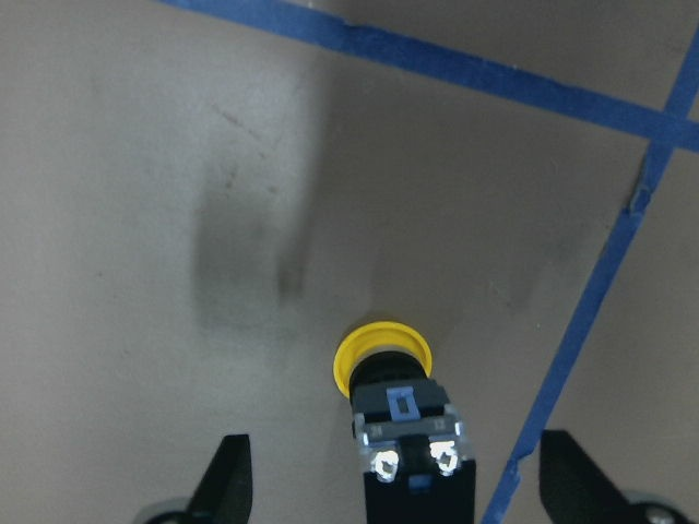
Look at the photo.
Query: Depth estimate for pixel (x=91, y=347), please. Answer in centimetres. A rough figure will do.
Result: 19 cm
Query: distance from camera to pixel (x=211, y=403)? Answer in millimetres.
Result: 207 mm
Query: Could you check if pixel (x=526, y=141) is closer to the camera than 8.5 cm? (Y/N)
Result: N
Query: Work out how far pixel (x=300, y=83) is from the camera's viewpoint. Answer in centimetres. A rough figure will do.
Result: 17 cm
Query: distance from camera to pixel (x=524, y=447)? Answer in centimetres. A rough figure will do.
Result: 23 cm
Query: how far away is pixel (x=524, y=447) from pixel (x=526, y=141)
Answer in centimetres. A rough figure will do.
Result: 14 cm
